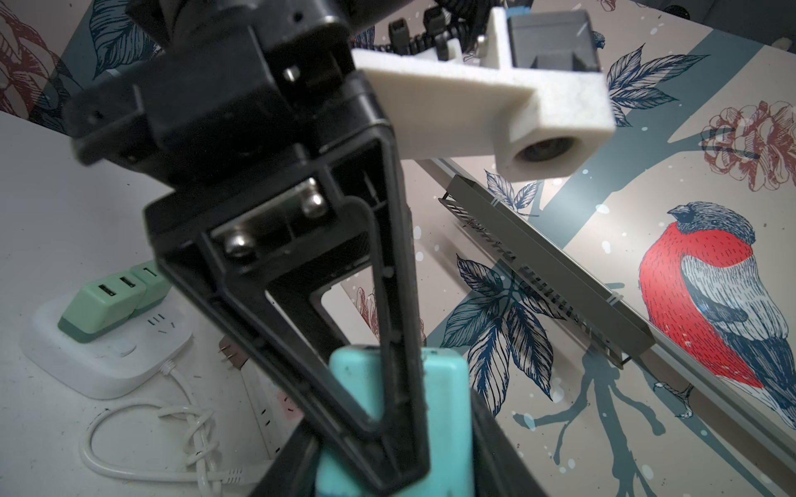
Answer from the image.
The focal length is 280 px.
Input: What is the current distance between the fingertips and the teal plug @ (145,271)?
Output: 30.1 centimeters.
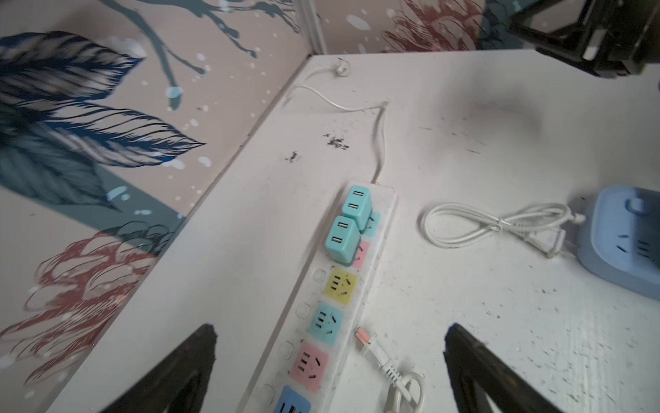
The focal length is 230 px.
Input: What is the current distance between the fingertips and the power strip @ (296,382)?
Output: 19.6 centimeters.
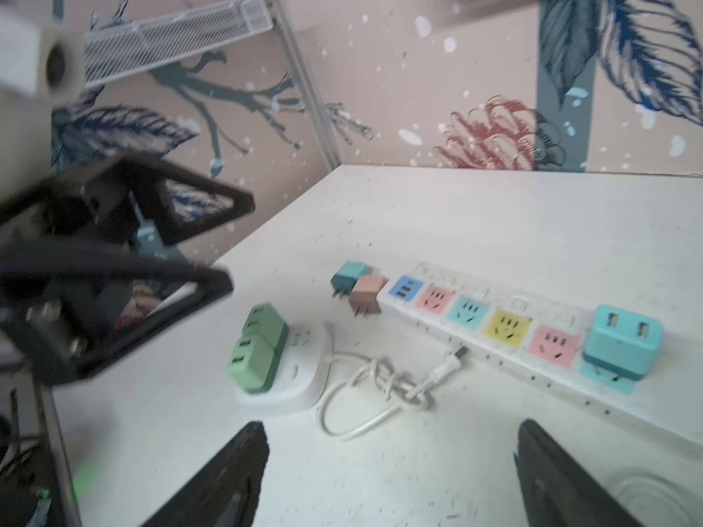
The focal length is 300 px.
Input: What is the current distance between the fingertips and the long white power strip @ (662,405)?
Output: 23.0 centimeters.
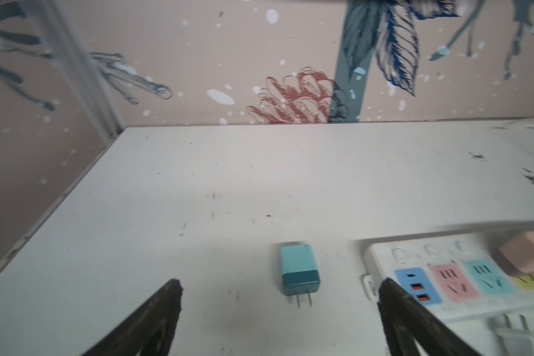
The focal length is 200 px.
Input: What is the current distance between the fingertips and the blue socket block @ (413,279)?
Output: 19.7 centimeters.
